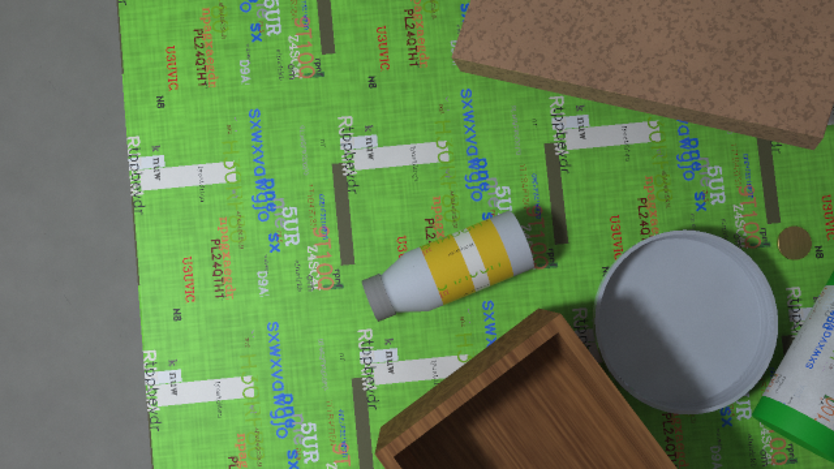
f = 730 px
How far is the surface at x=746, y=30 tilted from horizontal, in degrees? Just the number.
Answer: 19
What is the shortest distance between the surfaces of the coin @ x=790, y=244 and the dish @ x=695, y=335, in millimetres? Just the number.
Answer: 29
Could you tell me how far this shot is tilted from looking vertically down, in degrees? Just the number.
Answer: 3
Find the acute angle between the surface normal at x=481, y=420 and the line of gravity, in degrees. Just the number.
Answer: 0
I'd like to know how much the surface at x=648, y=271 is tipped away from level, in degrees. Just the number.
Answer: 0
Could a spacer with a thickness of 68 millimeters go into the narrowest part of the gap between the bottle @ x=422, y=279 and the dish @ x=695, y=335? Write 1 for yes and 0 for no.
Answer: 0
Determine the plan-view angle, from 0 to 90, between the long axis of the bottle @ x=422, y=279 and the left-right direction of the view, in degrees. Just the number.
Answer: 22
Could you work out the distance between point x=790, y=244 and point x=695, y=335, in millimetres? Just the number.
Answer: 95
